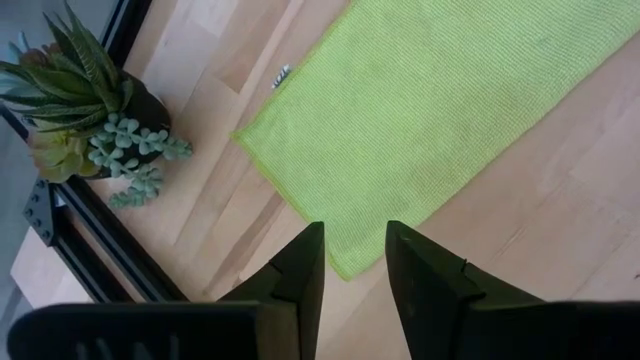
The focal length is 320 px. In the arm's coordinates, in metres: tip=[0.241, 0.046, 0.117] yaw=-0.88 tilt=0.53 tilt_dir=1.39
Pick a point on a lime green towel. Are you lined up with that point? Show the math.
Lime green towel: at (430, 110)
Where the gripper would land: (402, 217)
Offset right in the image ~ 0.021 m
Offset up in the image ~ 0.074 m
Image right, in the arm's axes = (cos(yaw), sin(yaw)) = (cos(-0.88), sin(-0.88)) = (0.637, -0.771)
Image up, in the arm's axes = (-sin(yaw), cos(yaw)) = (0.771, 0.637)
Move = offset right * image right + offset up * image up = 0.021 * (0.637, -0.771) + 0.074 * (0.771, 0.637) = (0.070, 0.031) m
Target = tip + move = (0.241, 0.046) + (0.070, 0.031) = (0.311, 0.077) m
Distance to move = sqrt(0.070**2 + 0.031**2) = 0.077 m
Lined up (within 0.02 m)? 0.077 >= 0.02, so no
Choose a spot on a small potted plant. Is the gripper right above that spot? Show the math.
Small potted plant: at (90, 119)
Where the gripper would land: (402, 217)
Offset right in the image ~ -0.218 m
Offset up in the image ~ 0.072 m
Image right, in the arm's axes = (cos(yaw), sin(yaw)) = (cos(-0.88), sin(-0.88)) = (0.637, -0.771)
Image up, in the arm's axes = (-sin(yaw), cos(yaw)) = (0.771, 0.637)
Move = offset right * image right + offset up * image up = -0.218 * (0.637, -0.771) + 0.072 * (0.771, 0.637) = (-0.083, 0.214) m
Target = tip + move = (0.241, 0.046) + (-0.083, 0.214) = (0.158, 0.260) m
Distance to move = sqrt((-0.083)**2 + 0.214**2) = 0.230 m
Lined up (within 0.02 m)? 0.230 >= 0.02, so no
